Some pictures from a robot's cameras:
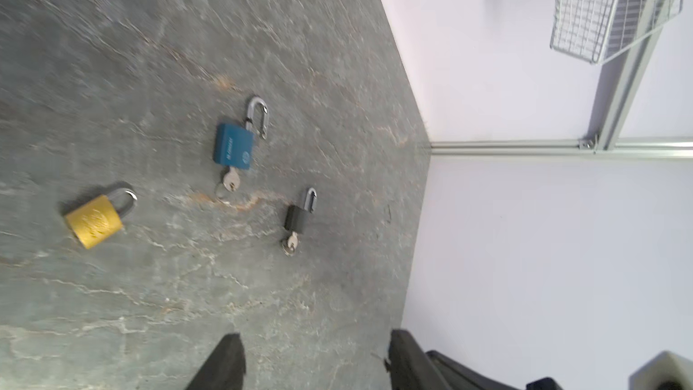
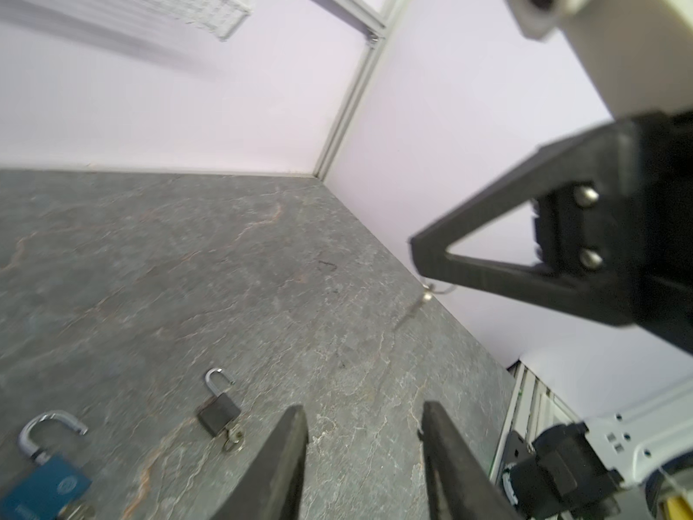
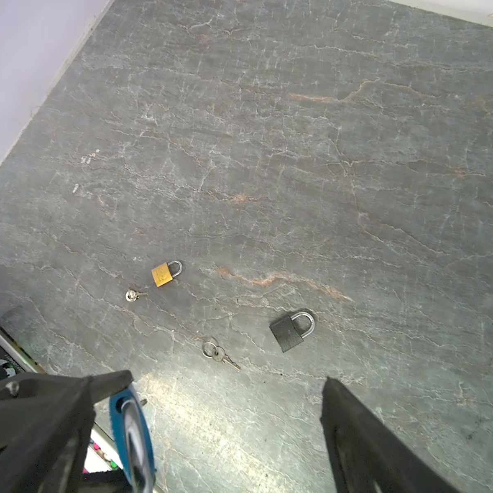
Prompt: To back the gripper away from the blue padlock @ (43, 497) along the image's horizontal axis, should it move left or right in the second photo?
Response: right

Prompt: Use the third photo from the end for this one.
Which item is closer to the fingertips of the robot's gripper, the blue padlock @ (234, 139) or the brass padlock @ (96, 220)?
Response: the brass padlock

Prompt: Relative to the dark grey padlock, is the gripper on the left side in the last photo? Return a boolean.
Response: true

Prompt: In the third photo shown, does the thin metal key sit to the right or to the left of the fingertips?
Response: right

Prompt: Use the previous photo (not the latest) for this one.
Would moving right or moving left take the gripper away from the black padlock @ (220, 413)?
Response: right

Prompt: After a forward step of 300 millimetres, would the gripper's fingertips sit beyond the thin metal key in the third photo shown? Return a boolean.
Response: true

